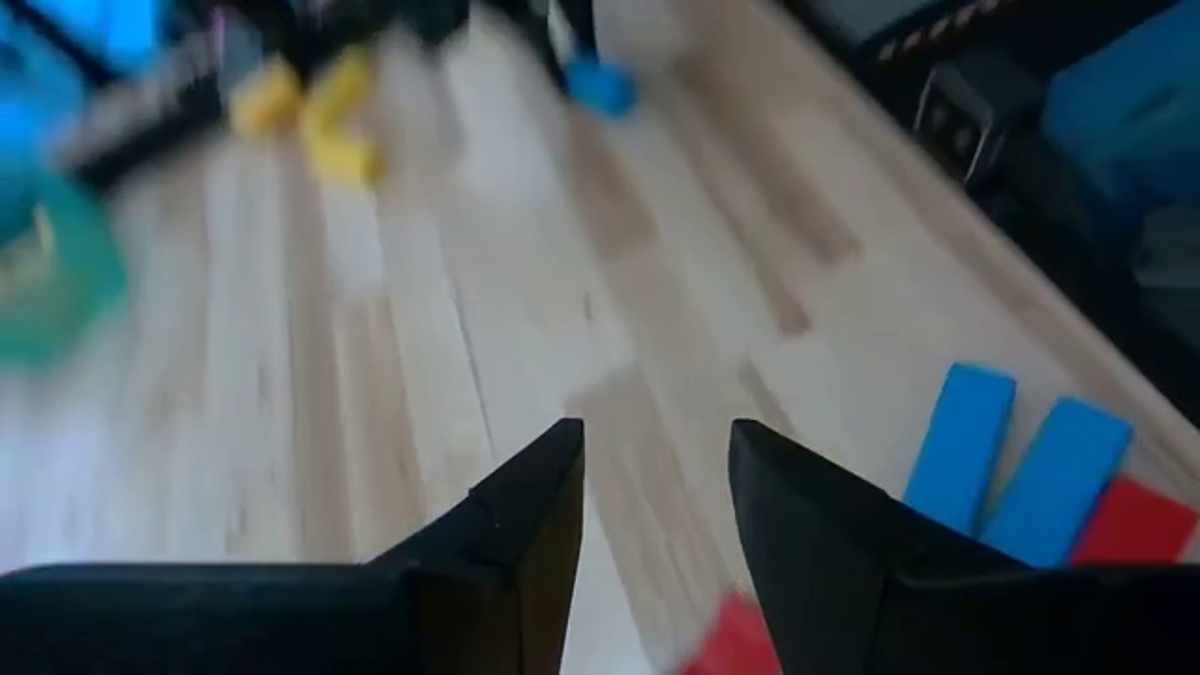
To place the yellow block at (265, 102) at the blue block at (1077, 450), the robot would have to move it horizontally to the right in the image.
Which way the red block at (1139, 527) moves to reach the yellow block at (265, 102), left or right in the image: left.
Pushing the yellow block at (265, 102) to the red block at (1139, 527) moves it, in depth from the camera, closer
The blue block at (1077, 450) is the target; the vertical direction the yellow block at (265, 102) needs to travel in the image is down.
